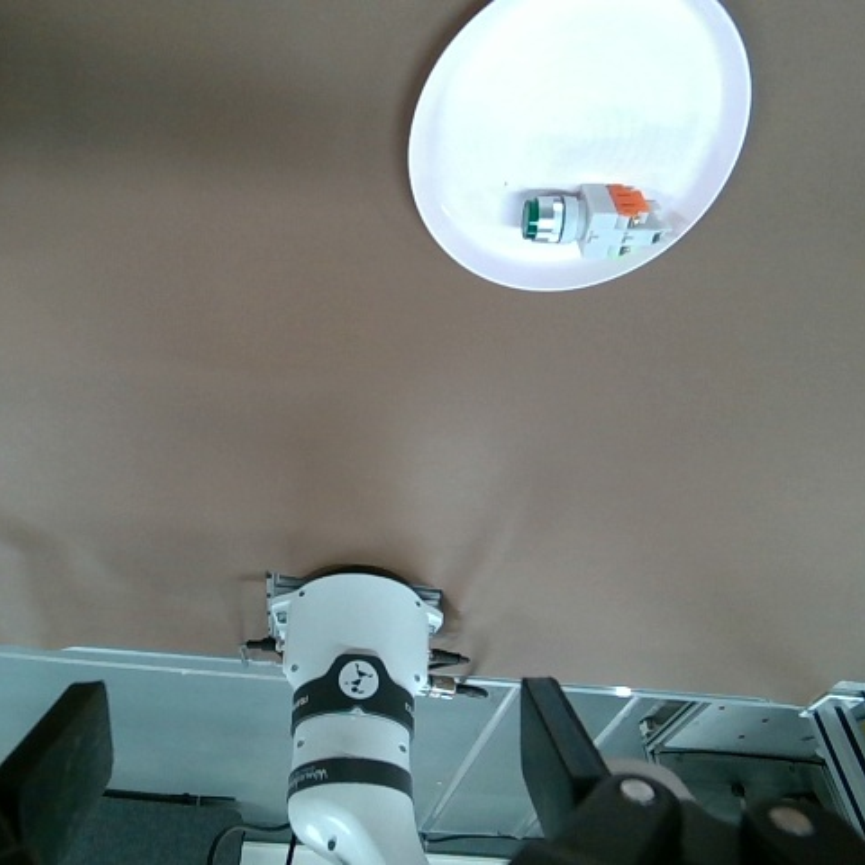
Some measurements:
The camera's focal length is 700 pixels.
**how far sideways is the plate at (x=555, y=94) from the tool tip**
I'd say 121 millimetres to the right.

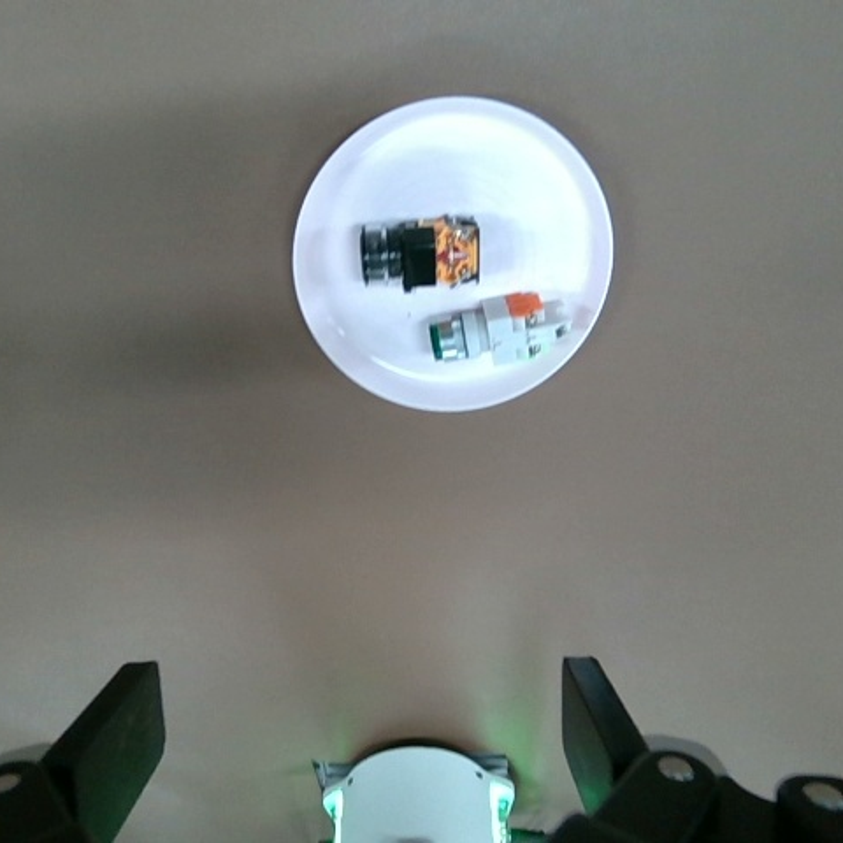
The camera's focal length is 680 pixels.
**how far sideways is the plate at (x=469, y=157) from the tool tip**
I'd say 48 millimetres to the right.

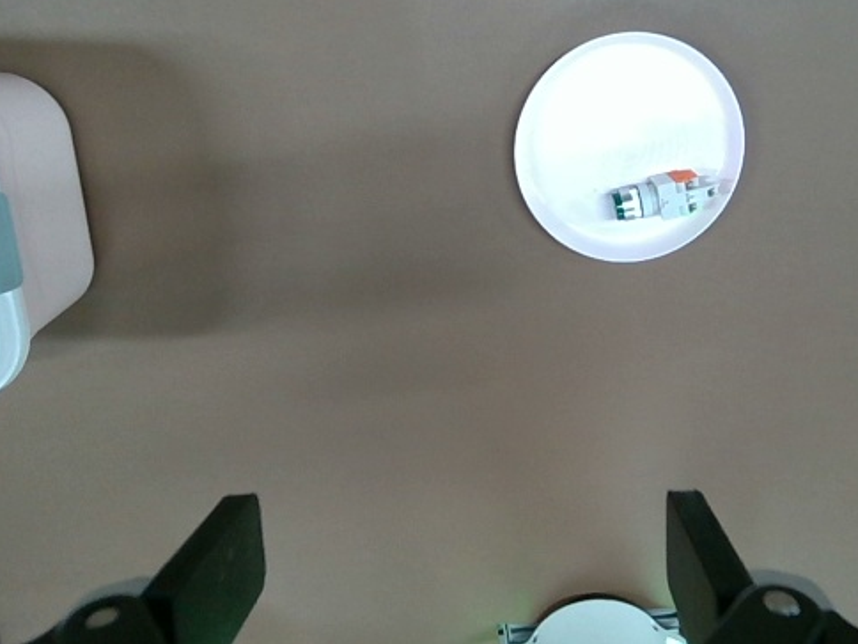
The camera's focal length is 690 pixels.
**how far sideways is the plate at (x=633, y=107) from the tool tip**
I'd say 115 millimetres to the right.

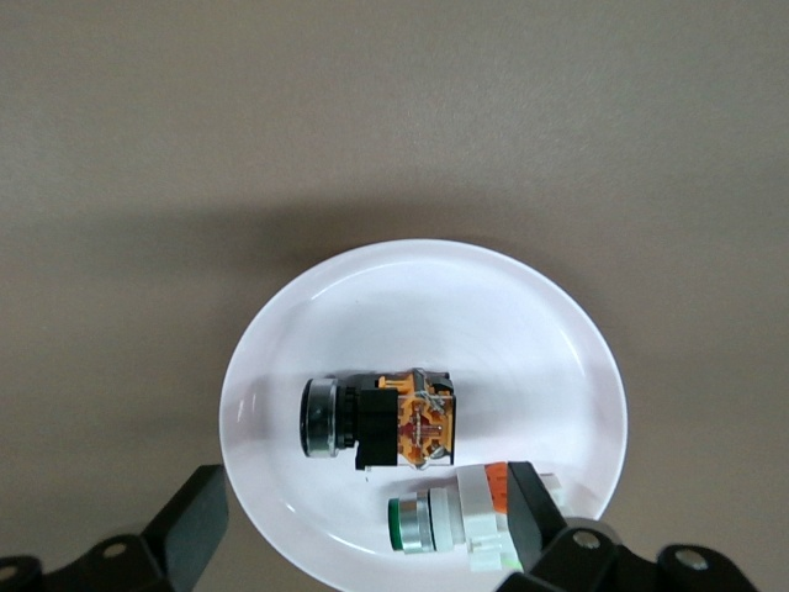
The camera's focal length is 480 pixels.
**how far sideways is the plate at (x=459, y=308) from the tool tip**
I'd say 40 millimetres to the right.

